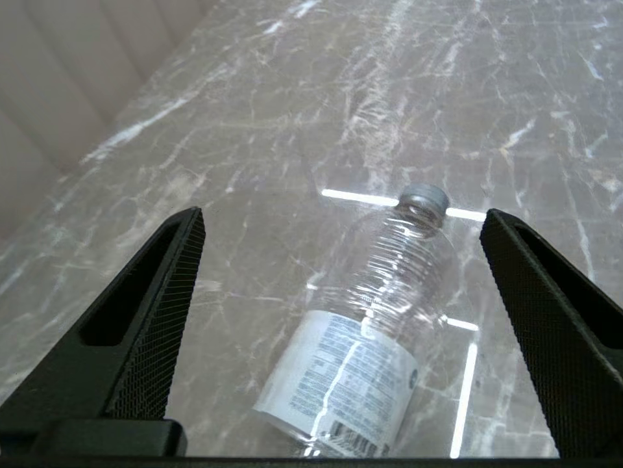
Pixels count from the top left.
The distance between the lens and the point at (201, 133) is 416mm.
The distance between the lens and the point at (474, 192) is 312mm.
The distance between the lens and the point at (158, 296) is 84mm.
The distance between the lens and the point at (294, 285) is 292mm.
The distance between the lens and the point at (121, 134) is 441mm.
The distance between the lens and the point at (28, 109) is 368mm.
